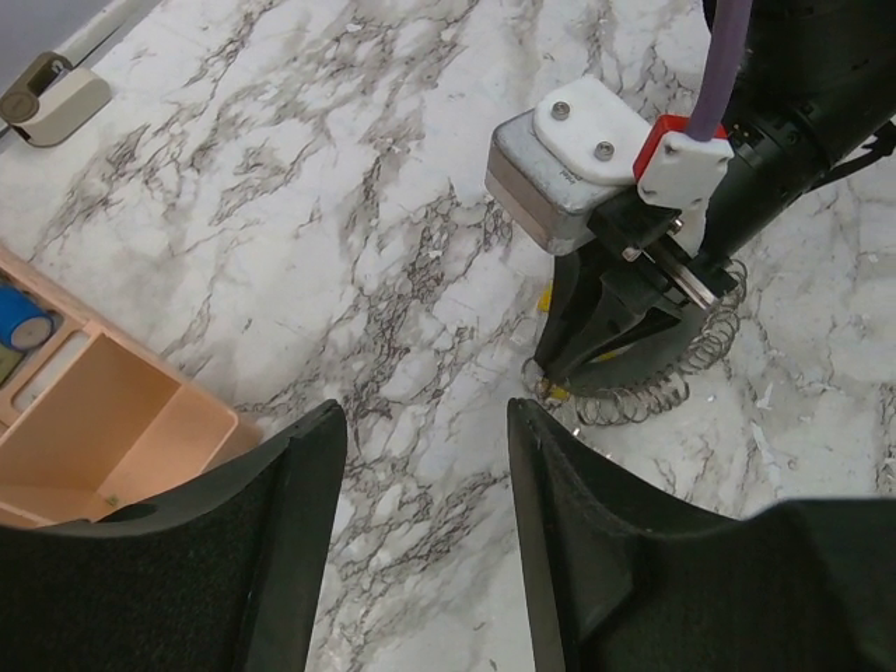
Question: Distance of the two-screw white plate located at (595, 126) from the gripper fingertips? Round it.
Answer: ~0.10 m

